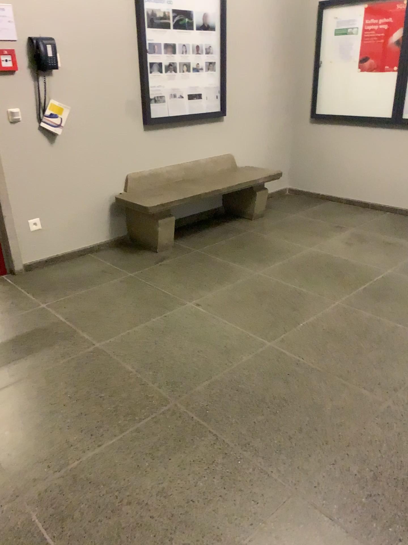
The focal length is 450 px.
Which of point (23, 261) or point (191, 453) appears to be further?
point (23, 261)

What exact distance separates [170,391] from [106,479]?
0.55 meters

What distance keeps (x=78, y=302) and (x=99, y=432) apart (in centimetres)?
127

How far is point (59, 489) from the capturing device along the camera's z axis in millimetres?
1642

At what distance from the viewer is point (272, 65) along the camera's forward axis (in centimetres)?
470

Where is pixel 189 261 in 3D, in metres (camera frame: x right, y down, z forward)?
(-0.11, -0.04, 3.64)

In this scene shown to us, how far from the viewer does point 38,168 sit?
337cm

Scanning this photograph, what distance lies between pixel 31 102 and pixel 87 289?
139 cm

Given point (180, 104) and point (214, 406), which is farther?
point (180, 104)

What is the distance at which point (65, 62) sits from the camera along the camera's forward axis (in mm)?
3299

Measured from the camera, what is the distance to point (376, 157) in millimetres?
4602

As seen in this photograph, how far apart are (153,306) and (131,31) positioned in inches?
86.9

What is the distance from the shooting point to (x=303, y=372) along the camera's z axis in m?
2.27

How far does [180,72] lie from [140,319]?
2.40 m

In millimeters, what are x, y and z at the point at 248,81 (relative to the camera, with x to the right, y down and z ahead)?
(462, -1880, 4582)

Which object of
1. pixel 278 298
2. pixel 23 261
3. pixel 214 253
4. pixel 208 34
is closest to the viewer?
pixel 278 298

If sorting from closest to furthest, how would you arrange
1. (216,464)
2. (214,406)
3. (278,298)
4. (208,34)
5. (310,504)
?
(310,504), (216,464), (214,406), (278,298), (208,34)

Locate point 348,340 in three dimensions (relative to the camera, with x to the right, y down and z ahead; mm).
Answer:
(813, 413, 2525)

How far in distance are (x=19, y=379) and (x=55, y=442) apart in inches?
20.9

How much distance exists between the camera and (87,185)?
12.1 feet

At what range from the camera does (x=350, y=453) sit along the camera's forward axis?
69.7 inches

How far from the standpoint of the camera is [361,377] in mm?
2217

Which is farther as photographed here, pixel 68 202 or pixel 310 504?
pixel 68 202
